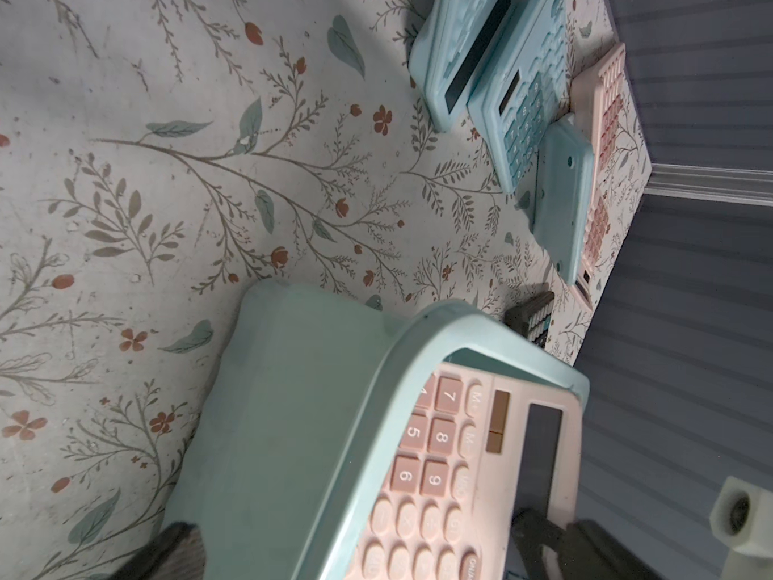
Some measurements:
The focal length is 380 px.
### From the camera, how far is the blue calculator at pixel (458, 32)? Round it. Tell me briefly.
Its depth is about 21 centimeters.

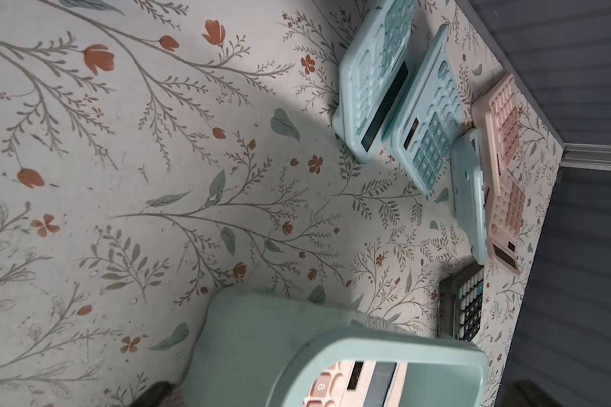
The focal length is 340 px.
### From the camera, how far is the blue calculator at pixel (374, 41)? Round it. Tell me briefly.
Its depth is about 23 centimeters.

